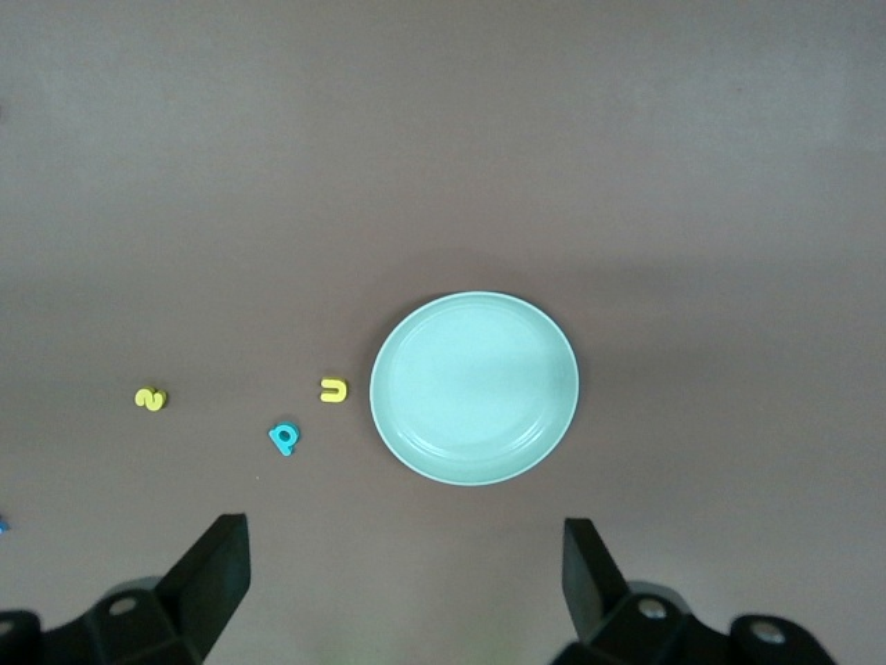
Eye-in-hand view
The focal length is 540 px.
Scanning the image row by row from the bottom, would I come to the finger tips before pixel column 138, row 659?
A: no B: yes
A

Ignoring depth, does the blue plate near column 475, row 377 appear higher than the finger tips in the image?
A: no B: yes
B

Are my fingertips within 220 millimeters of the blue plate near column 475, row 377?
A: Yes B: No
B

